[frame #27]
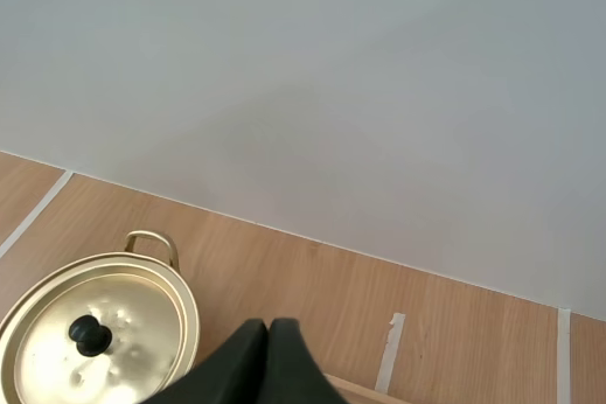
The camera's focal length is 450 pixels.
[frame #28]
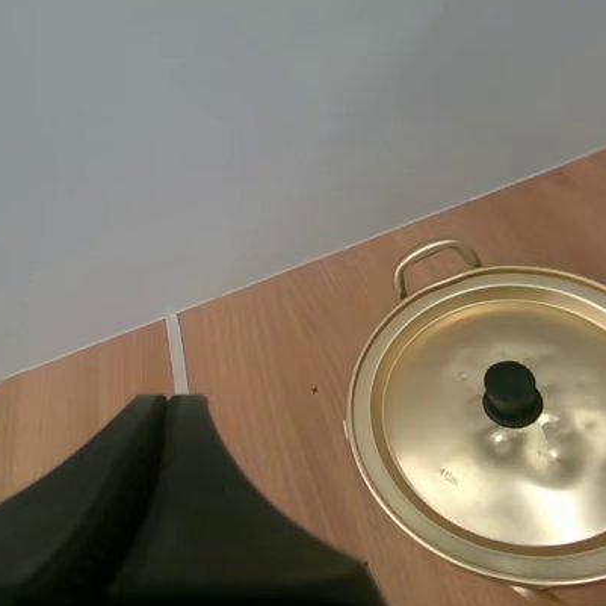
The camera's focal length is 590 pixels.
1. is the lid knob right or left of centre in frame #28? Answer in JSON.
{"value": "right"}
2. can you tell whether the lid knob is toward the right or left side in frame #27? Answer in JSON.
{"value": "left"}
